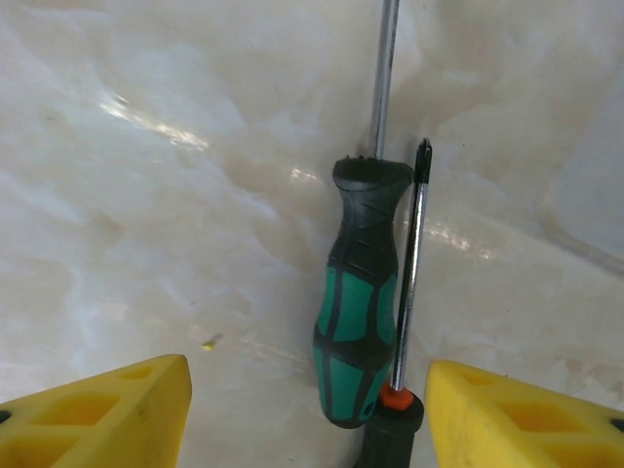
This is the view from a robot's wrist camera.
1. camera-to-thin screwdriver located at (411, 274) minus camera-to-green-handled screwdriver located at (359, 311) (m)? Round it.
About 0.02 metres.
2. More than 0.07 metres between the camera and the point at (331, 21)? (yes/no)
yes
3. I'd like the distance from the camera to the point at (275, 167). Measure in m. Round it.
Close to 0.14 metres.
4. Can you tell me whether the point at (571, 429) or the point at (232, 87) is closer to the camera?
The point at (571, 429), it seems.
